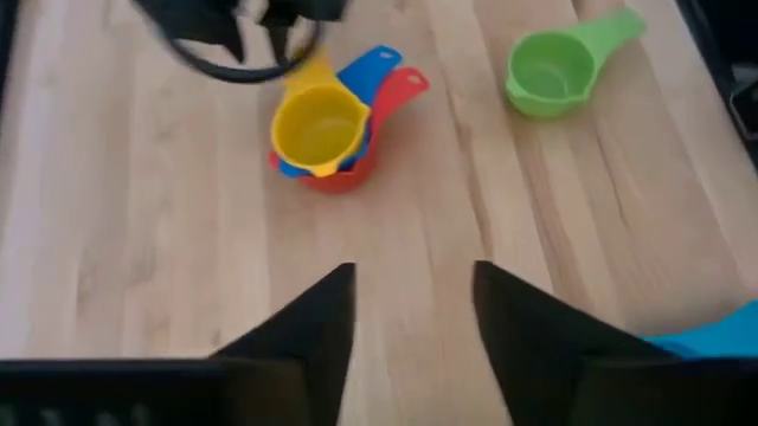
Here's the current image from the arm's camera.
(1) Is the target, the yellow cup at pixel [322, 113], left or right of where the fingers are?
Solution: left
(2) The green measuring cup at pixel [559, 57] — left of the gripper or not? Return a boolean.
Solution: False
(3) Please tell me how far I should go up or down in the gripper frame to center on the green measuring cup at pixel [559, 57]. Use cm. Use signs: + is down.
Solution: -7.4
